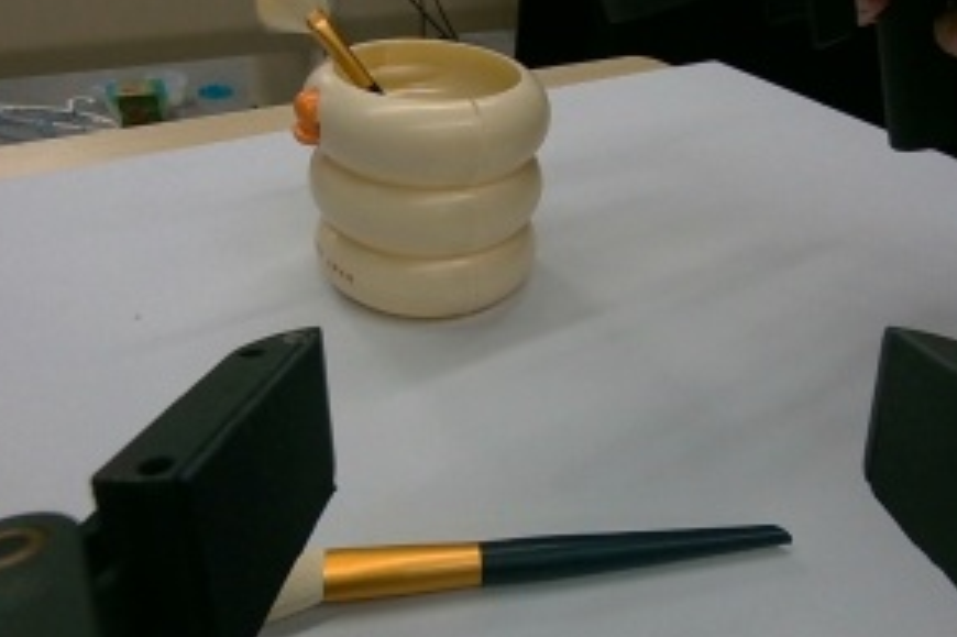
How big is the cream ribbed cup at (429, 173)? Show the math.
True size ≈ 12.9 cm
Opposite edges: (429, 41), (429, 315)
Size in the image = 315 - 41 = 274 px
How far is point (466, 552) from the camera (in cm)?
21.5
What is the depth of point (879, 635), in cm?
21.7
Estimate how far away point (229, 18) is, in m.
1.479
